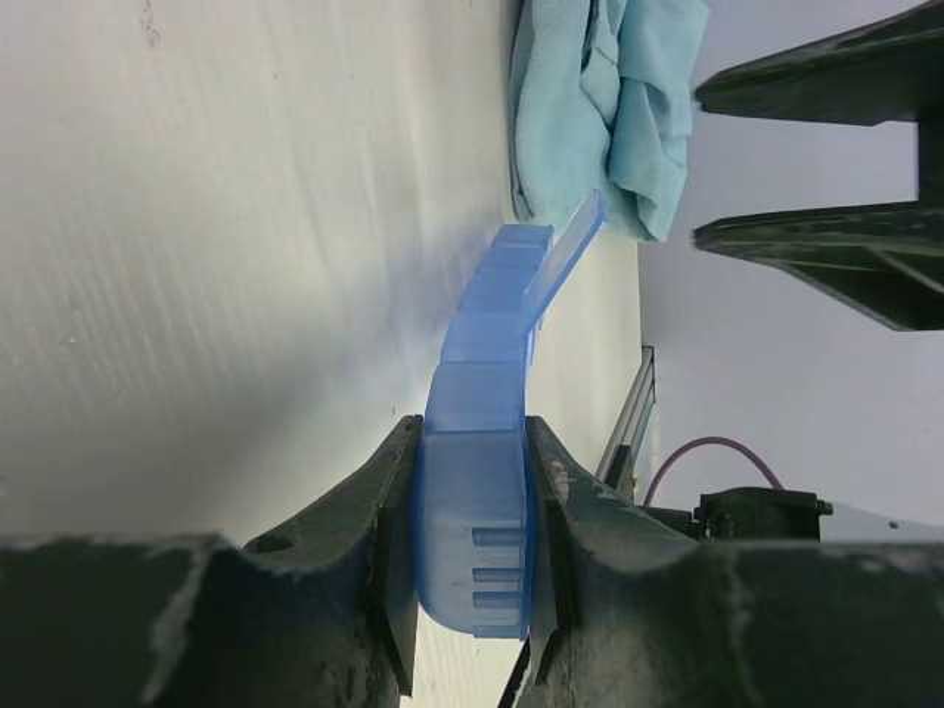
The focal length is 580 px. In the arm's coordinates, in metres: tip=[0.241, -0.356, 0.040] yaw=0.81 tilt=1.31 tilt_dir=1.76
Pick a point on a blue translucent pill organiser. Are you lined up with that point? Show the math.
Blue translucent pill organiser: pixel (474, 494)
Where the gripper would land, going straight down: (359, 422)
Offset right in the picture ≈ -0.036 m, ignoring height (the point only appears right of the landing spot because of the viewpoint)
Offset up in the picture ≈ -0.009 m
Picture right, in the arm's axes = (cos(yaw), sin(yaw)) = (cos(0.81), sin(0.81)) = (0.689, 0.724)
Picture up, in the arm's axes = (-sin(yaw), cos(yaw)) = (-0.724, 0.689)
Move = offset right · picture right + offset up · picture up = -0.036 · (0.689, 0.724) + (-0.009) · (-0.724, 0.689) = (-0.018, -0.032) m
Goal = tip + move = (0.241, -0.356) + (-0.018, -0.032) = (0.223, -0.388) m
Distance to move = √((-0.018)² + (-0.032)²) = 0.037 m
Lined up (within 0.02 m)? 0.037 ≥ 0.02, so no
